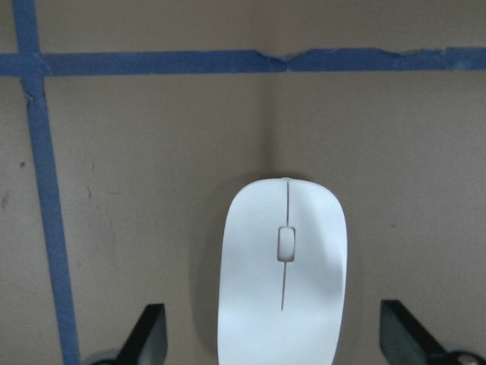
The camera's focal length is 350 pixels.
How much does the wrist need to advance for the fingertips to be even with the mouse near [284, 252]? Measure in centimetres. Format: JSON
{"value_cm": 1}
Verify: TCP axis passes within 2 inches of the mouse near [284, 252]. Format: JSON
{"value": true}
